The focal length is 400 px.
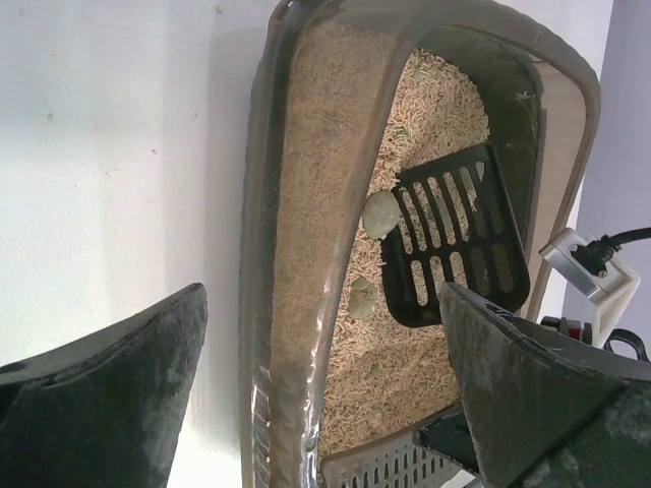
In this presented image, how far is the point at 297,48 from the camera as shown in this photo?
0.178 metres

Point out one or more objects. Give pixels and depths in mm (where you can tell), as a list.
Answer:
- sand [351,361]: 308 mm
- black slotted scoop [458,239]

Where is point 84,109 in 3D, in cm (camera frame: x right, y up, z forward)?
(-11.7, 6.5, 18.9)

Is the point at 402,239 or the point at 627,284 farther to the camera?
the point at 402,239

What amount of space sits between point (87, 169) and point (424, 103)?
0.220 m

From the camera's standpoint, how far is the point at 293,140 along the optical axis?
182 millimetres

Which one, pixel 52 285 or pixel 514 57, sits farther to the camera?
pixel 514 57

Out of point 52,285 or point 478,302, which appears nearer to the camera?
point 478,302

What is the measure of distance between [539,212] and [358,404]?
0.703 feet

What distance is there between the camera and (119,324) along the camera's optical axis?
103mm

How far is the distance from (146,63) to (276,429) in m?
0.201

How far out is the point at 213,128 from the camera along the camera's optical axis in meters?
0.227

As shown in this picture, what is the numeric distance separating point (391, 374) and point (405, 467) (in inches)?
3.02

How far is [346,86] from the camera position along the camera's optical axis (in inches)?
6.47

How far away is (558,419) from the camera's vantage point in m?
0.074

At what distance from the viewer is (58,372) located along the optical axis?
72mm

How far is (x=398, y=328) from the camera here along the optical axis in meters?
0.344

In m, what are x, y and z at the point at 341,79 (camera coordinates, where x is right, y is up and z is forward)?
(0.005, 0.069, 0.166)
